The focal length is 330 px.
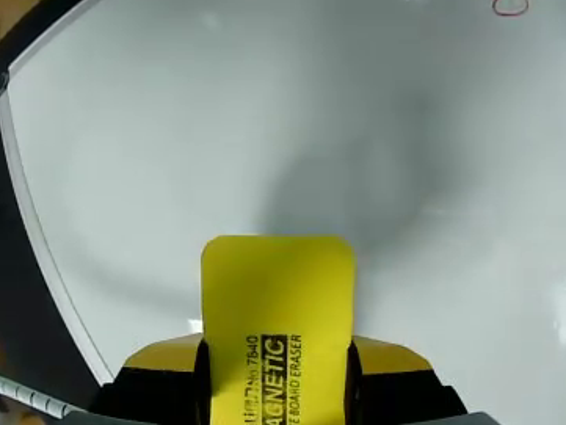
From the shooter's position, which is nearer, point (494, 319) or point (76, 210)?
point (494, 319)

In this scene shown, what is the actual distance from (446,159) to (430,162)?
0.033 ft

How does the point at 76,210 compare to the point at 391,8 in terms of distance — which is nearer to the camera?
the point at 391,8

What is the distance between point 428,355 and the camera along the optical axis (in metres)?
0.173

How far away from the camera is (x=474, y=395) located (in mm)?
170

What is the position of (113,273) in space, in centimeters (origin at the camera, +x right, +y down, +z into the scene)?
(-10.7, 4.0, 18.7)

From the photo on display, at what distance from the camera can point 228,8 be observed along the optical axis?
0.174m

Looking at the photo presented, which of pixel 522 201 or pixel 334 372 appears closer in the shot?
pixel 334 372

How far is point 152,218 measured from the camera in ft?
0.602

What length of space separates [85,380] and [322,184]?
22.3cm

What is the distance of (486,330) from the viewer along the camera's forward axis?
16.9 centimetres

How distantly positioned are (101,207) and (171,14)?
0.435ft

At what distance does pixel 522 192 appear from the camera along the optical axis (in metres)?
0.163

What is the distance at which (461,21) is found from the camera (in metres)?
0.162

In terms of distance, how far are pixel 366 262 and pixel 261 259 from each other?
97mm

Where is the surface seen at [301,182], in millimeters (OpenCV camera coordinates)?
(10, -16, 175)

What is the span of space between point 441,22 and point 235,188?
0.534ft

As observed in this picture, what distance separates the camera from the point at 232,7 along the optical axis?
174mm

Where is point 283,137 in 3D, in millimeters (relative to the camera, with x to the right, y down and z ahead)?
(0, -40, 175)

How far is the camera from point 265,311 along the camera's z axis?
92 mm

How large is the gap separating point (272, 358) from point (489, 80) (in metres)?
0.193
